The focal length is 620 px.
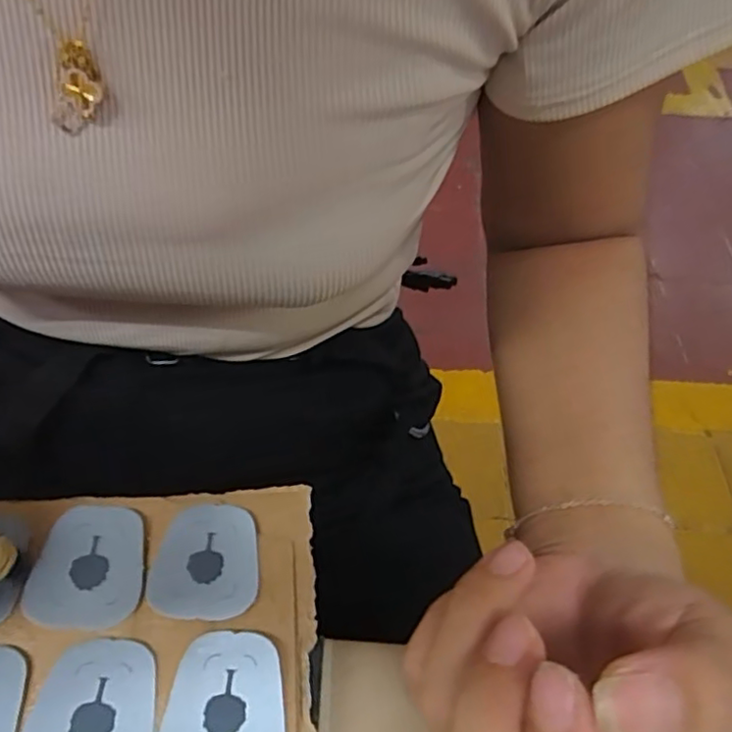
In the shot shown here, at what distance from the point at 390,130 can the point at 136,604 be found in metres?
0.172

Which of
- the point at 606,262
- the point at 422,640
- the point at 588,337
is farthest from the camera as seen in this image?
the point at 606,262

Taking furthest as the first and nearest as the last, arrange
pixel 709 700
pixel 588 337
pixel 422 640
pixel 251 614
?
pixel 588 337, pixel 251 614, pixel 422 640, pixel 709 700

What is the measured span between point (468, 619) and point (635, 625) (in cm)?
4.7

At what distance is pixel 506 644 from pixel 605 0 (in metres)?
0.188

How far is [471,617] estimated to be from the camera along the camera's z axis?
0.517 ft

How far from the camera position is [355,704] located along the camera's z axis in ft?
0.673

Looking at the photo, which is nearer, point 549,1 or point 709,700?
point 709,700

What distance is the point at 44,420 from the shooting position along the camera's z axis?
0.316 m

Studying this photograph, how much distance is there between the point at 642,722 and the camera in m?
0.122

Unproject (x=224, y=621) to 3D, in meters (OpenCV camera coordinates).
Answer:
(-0.044, 0.080, 0.192)

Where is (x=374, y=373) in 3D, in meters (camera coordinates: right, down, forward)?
(0.005, 0.004, 0.368)

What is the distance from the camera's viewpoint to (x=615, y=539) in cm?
22.1

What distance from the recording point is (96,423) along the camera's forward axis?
331mm

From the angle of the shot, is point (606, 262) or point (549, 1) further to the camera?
point (606, 262)

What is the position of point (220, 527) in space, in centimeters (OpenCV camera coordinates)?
(-5.0, 5.5, 21.2)

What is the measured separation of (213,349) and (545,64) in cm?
19.7

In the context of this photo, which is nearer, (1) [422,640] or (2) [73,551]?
(1) [422,640]

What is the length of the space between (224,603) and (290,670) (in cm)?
2.9

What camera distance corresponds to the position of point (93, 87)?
0.178 metres

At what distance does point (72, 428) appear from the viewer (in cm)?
32.5

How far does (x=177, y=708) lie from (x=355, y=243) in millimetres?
165

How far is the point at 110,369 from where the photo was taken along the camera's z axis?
1.086 ft
